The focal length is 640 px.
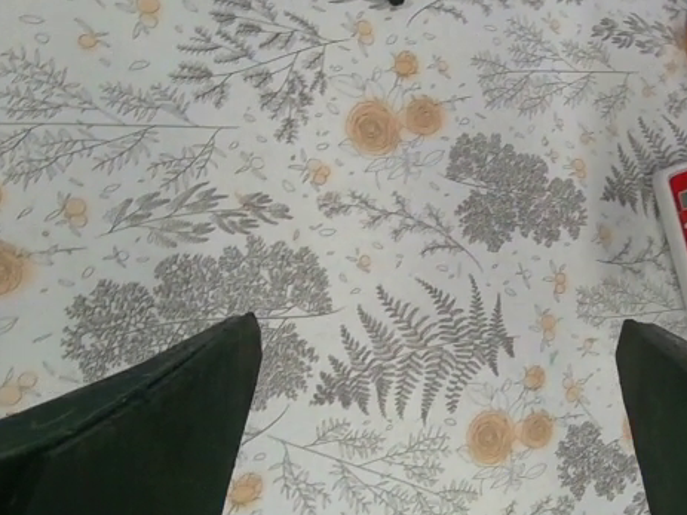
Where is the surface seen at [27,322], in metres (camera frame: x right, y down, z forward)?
(-0.168, 0.035, 0.376)

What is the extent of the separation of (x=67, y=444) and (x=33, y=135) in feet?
1.116

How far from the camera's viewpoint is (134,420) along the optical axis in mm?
102

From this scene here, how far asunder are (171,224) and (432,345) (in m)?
0.189

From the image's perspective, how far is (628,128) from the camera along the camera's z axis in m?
0.520

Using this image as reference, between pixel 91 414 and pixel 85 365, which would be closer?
pixel 91 414

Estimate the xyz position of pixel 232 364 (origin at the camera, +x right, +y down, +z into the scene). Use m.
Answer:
(-0.024, 0.024, 0.151)

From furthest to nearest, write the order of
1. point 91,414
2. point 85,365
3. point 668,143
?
point 668,143 > point 85,365 > point 91,414

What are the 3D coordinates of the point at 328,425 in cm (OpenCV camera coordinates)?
(-0.8, 10.9, 42.0)

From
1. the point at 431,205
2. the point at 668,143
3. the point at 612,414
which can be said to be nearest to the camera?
the point at 431,205

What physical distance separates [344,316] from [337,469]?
3.90 inches

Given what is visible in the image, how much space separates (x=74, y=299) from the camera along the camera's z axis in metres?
0.384

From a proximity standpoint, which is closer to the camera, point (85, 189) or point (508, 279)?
point (85, 189)

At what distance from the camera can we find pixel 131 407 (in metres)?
0.101

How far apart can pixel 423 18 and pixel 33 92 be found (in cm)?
25.8

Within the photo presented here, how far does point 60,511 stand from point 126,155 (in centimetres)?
34.0

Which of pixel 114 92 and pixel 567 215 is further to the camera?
pixel 567 215

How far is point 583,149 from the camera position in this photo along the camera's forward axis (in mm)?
502

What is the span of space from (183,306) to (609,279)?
32.8 centimetres

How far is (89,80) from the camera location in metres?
0.395

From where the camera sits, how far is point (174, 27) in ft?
1.352

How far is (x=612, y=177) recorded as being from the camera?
509 mm

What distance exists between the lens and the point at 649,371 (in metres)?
0.118
